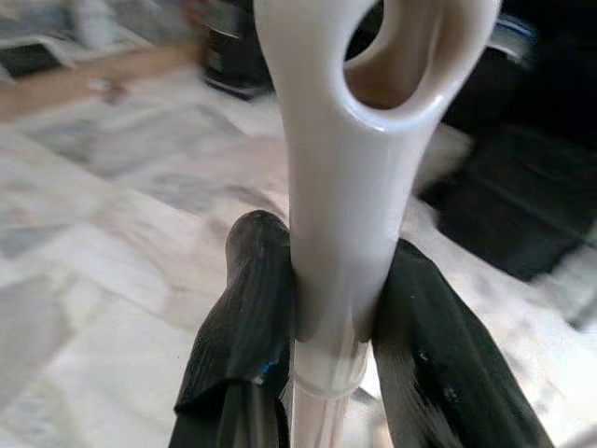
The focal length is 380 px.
does the surface at (343, 279) sit further than 0.036 m away from the lens
Return a boolean.

True

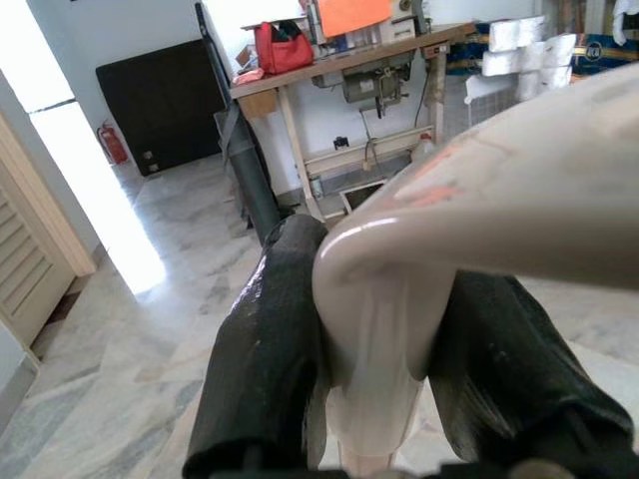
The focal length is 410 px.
does the surface at (334, 421) sit further than 0.15 m away from the lens
Return a boolean.

False

